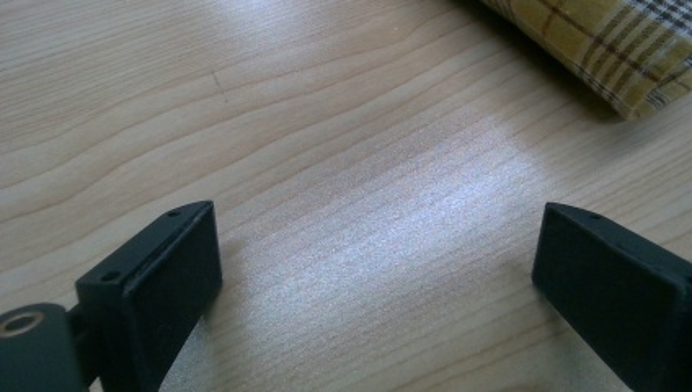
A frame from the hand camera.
Depth of the cloth near (621, 41) from the viewer?
1) 5.7cm
2) 10.7cm
2) 10.7cm
Depth of the spot at (128, 195) from the viewer?
1) 11.1cm
2) 26.0cm
3) 17.0cm
1) 11.1cm
Depth of the spot at (7, 183) from the viewer?
1) 15.9cm
2) 8.0cm
3) 11.3cm
4) 22.4cm
3) 11.3cm
Depth of the spot at (152, 360) from the viewer?
1) 6.2cm
2) 12.8cm
3) 26.8cm
1) 6.2cm
